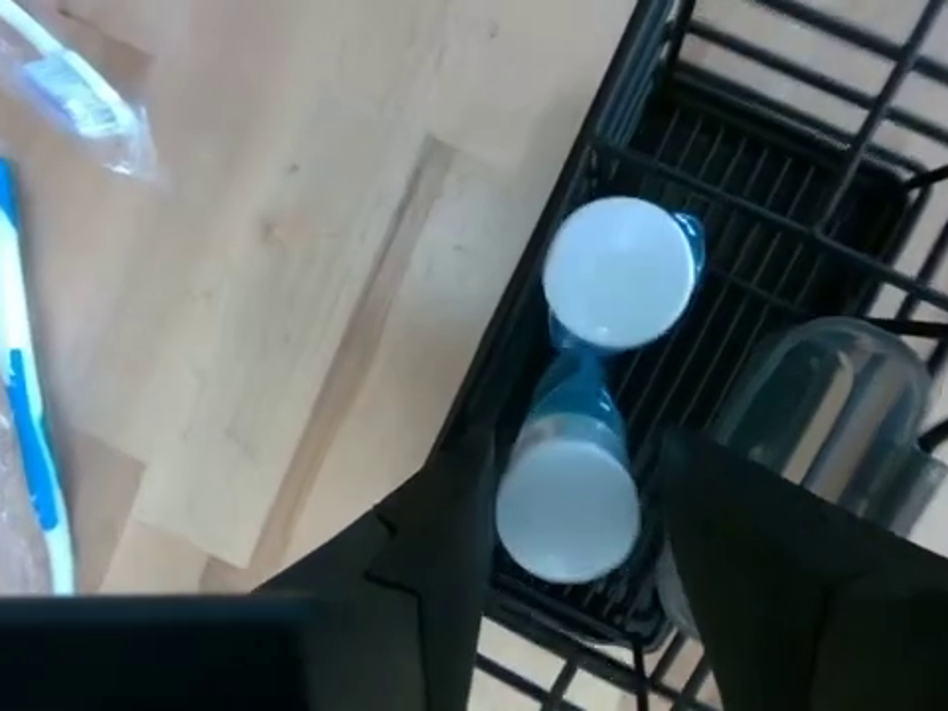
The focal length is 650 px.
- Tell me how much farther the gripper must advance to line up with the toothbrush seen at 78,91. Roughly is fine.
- approx. 4 inches
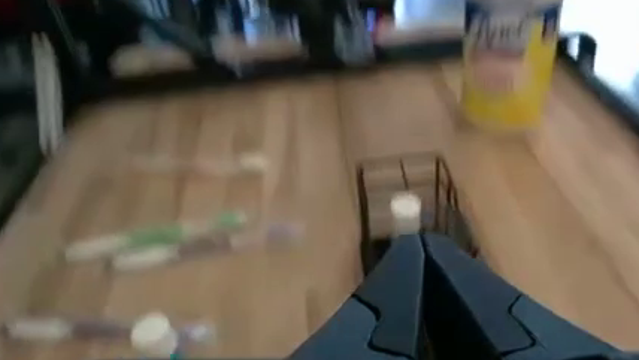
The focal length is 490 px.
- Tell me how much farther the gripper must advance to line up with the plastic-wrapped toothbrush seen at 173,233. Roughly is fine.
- approx. 13 inches
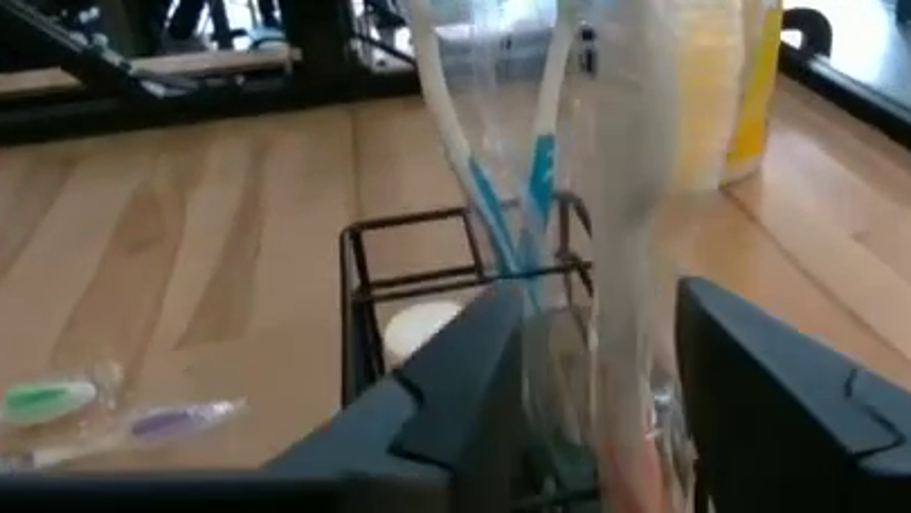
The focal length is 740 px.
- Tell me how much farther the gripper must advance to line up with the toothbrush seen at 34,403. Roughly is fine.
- approx. 6 inches
